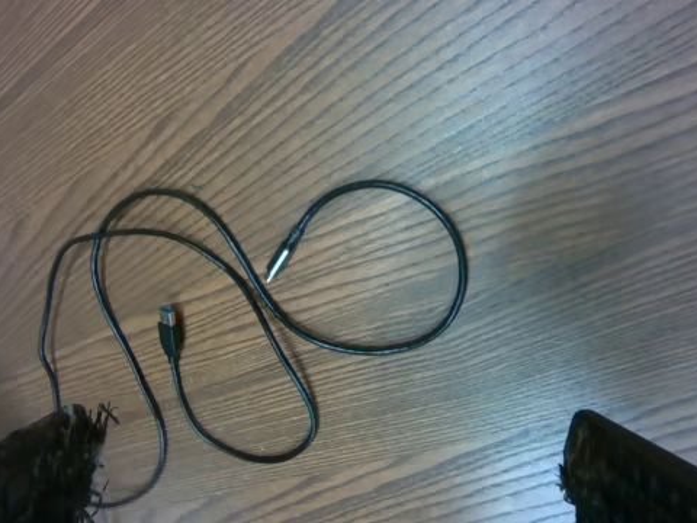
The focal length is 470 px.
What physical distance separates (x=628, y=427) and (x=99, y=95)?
41.5 centimetres

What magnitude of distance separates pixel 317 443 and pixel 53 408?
274 millimetres

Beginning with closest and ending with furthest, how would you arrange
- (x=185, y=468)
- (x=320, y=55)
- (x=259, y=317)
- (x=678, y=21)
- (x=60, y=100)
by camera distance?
1. (x=678, y=21)
2. (x=320, y=55)
3. (x=259, y=317)
4. (x=60, y=100)
5. (x=185, y=468)

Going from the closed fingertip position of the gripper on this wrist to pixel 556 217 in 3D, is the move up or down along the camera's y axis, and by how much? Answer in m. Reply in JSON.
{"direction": "up", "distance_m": 0.059}

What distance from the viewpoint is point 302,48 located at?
28.7 cm

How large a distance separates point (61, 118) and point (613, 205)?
390 millimetres

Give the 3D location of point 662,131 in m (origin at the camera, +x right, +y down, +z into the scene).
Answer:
(0.156, -0.064, 0.234)

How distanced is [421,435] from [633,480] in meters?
0.251

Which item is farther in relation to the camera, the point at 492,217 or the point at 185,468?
the point at 185,468

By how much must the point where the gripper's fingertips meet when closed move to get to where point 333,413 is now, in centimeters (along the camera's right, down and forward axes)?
(-0.9, 7.3, 23.9)

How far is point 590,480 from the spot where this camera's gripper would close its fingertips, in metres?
0.048

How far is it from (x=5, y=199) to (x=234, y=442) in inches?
11.42

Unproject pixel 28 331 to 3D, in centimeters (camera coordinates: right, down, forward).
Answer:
(-29.7, 6.5, 42.8)

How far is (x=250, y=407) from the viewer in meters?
0.358

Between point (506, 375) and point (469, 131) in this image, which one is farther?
point (506, 375)

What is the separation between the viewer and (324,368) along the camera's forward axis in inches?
12.92

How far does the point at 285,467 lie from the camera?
1.174 ft

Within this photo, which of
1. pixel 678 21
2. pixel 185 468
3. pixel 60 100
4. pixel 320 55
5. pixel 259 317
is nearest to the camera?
pixel 678 21

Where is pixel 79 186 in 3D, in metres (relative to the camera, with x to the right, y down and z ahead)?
(-0.215, -0.060, 0.370)

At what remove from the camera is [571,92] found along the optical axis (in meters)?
0.244

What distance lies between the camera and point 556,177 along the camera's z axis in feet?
0.835

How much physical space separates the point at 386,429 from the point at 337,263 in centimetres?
11.8

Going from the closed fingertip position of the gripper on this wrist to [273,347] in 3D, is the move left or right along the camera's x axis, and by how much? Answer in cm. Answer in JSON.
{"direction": "left", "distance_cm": 5.1}

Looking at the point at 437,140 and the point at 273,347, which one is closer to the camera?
the point at 437,140

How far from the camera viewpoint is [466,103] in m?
0.262

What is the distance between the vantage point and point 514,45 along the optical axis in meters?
0.248

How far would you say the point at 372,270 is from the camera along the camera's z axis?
301 mm
